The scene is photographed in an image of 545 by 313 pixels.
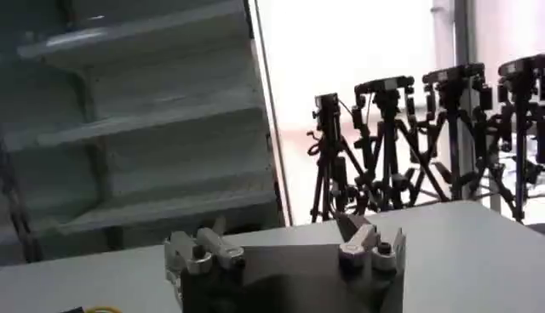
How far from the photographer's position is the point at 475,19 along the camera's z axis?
4.774 ft

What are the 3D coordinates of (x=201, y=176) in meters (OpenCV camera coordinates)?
(-0.382, 0.075, 1.444)

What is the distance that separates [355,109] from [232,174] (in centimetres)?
67.8

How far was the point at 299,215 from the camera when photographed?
1487 mm

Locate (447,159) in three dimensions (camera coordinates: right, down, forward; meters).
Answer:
(0.849, -0.012, 1.386)

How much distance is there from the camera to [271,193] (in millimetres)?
1076

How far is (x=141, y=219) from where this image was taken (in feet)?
3.636

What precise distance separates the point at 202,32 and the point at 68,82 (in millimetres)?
720

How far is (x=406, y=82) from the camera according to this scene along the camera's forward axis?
1.184 m

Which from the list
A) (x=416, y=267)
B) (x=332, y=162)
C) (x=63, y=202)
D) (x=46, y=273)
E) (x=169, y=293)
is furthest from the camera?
(x=63, y=202)

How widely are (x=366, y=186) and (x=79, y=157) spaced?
132.7 cm

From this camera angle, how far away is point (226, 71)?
1395 mm

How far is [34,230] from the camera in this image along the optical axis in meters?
1.047

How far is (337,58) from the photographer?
4.925 ft

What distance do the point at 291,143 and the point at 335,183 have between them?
1.347 feet

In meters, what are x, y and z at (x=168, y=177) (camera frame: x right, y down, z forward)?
(-0.555, 0.079, 1.450)

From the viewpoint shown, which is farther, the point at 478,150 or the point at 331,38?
the point at 331,38

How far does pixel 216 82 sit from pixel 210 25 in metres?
0.318

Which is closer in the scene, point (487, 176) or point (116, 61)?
point (487, 176)

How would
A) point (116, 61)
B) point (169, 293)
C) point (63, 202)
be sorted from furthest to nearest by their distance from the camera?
point (116, 61) → point (63, 202) → point (169, 293)

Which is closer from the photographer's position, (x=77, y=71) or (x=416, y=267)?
(x=416, y=267)

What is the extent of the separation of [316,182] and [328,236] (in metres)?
0.847

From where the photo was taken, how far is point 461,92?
45.30 inches
